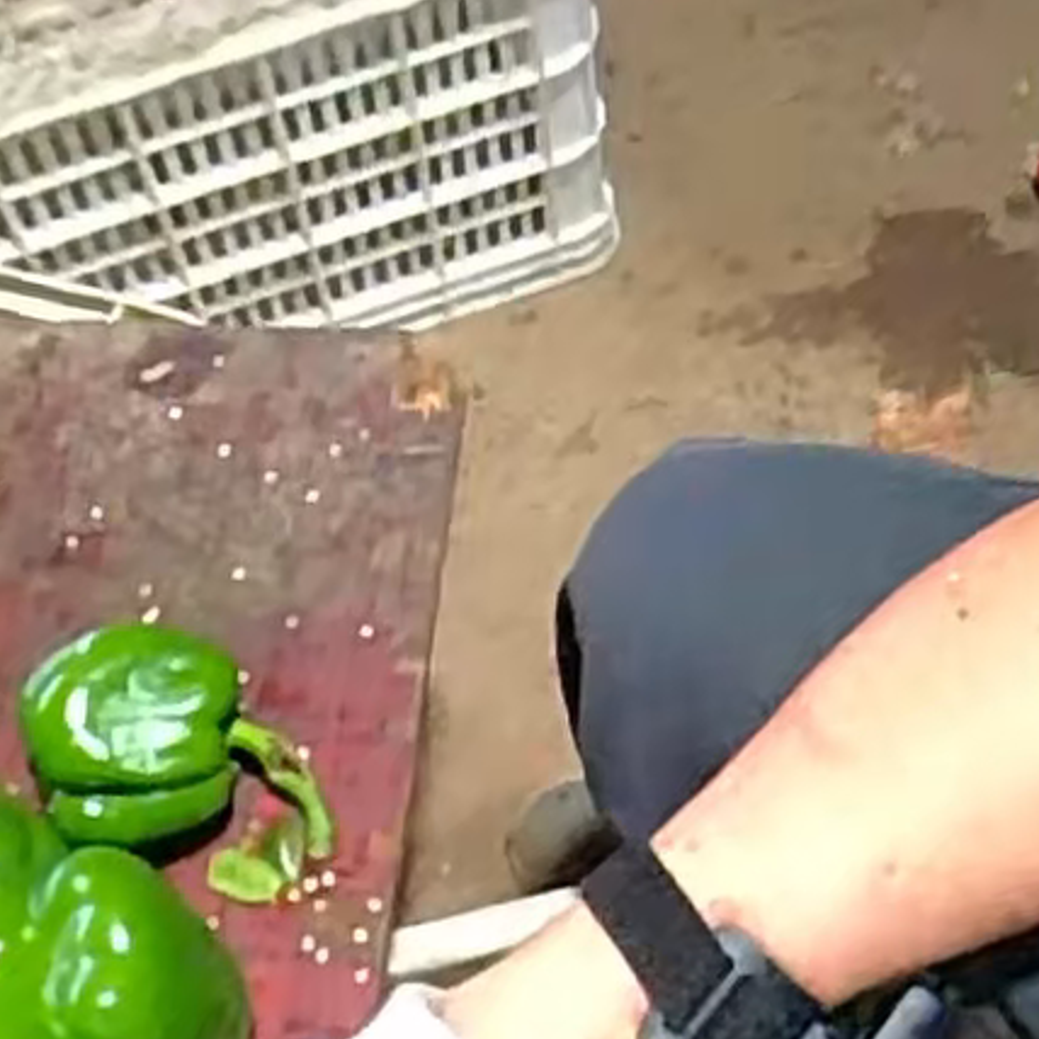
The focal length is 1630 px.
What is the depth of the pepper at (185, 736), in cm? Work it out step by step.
Edges: (28, 763), (308, 763)
True size ≈ 9.3 cm
Size in the image = 308 − 28 = 280 px
Depth = focal length × true size / size in the image = 1630 × 9.3 / 280 = 54.1 cm
